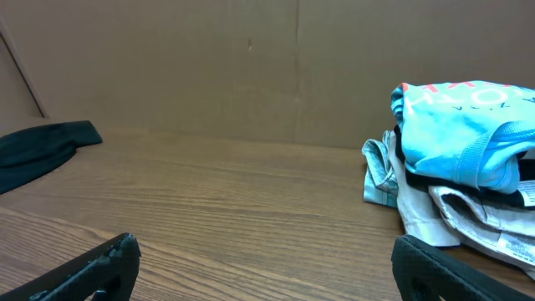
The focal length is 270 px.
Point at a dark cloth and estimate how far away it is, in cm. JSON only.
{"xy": [416, 180], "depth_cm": 34.2}
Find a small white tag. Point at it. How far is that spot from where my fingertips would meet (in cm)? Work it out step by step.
Where the fingertips would meet: at (264, 249), depth ≈ 9.5 cm
Small white tag: at (527, 186), depth ≈ 29.3 cm
Ahead = object depth − fingertip depth = 29.3 − 9.5 = 19.8 cm
Right of the fingertips ≈ 28.5 cm
Down from the fingertips ≈ 0.6 cm
Total distance = √(ahead² + right² + down²) = √(19.8² + 28.5² + 0.6²) = 34.7 cm
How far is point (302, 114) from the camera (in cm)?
60.8
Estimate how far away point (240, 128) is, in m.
0.675
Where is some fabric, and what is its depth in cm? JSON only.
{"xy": [466, 121], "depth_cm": 30.4}
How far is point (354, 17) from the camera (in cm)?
49.1
